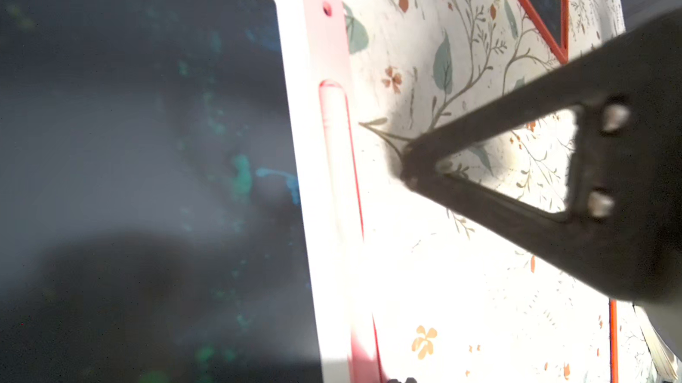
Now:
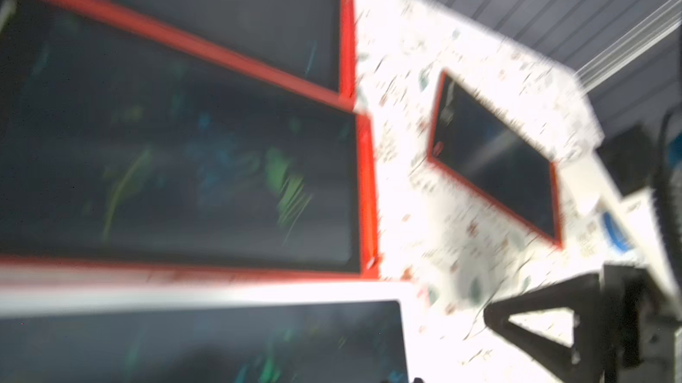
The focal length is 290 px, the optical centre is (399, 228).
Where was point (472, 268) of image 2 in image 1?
[443, 21]
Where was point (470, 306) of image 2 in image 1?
[432, 86]
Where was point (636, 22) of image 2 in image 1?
out of view
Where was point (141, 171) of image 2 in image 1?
out of view
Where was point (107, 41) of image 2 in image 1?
out of view
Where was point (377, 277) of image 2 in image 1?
out of view
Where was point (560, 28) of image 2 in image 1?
out of view
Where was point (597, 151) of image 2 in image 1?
out of view
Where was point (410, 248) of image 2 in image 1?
out of view
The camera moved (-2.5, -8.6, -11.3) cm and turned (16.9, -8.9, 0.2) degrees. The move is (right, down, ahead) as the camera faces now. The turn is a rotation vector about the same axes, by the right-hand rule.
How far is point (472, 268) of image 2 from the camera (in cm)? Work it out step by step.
Match in image 1: (443, 21)
Lens distortion: small, but non-square pixels can throw off triangulation
Depth ≈ 27.4 cm
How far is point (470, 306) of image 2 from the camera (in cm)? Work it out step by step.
Match in image 1: (432, 86)
Lens distortion: small, but non-square pixels can throw off triangulation
Depth ≈ 25.7 cm
